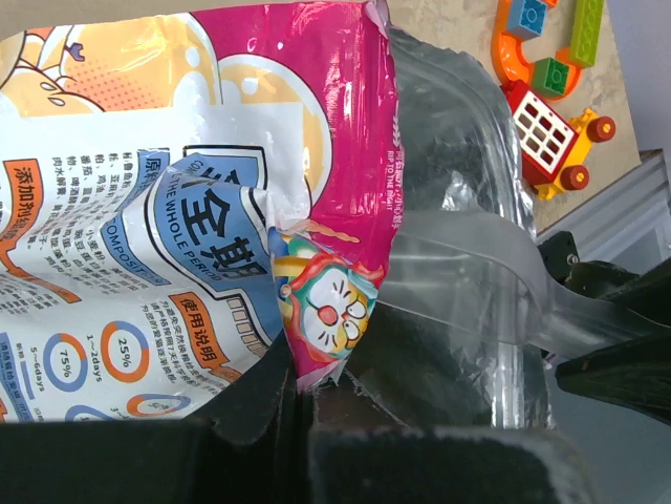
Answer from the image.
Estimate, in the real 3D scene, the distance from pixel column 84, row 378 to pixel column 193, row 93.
10.3 cm
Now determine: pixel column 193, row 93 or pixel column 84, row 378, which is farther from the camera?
pixel column 84, row 378
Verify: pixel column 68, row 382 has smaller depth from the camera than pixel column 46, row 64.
no
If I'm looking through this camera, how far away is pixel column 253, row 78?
12.2 cm
